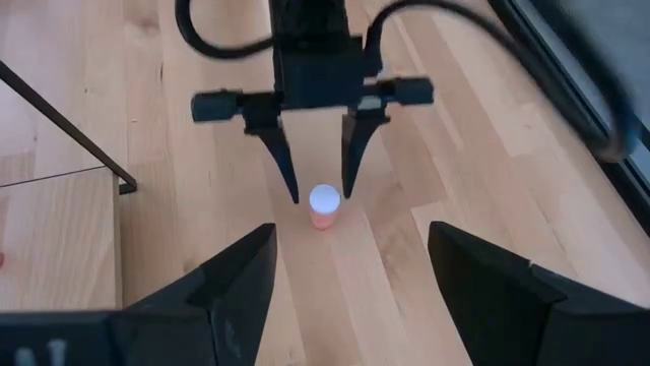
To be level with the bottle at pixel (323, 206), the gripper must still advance 16 cm.
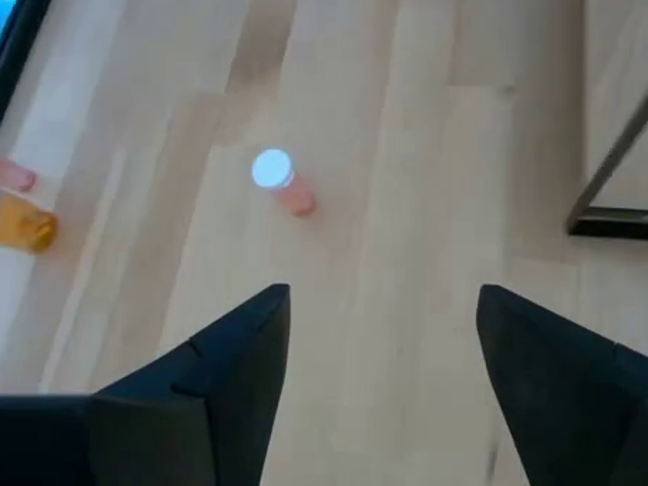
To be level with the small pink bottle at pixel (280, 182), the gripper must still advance 19 cm.
